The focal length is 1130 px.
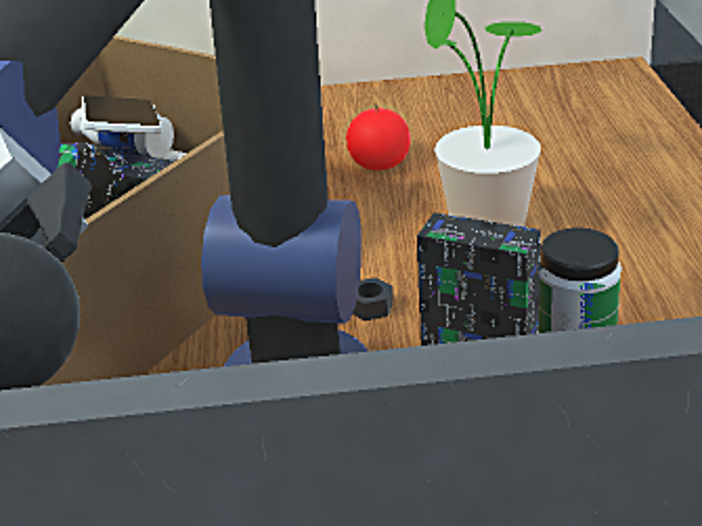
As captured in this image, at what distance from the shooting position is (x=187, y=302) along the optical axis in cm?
103.7

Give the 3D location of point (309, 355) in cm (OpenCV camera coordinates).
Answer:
(-3.4, 7.3, 90.0)

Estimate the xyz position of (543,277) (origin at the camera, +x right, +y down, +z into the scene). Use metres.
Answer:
(0.156, 0.011, 0.910)

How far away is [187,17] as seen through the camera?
57.33 inches

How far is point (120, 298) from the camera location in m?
0.955

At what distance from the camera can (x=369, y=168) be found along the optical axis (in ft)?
4.230

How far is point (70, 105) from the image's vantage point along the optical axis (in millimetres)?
1256

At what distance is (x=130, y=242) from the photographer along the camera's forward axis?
3.111 ft

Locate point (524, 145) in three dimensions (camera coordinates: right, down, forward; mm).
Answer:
(175, -119, 1128)

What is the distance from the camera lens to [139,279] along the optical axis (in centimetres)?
97.0

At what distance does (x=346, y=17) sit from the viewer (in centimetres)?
147.4

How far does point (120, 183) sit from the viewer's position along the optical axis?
110.9cm
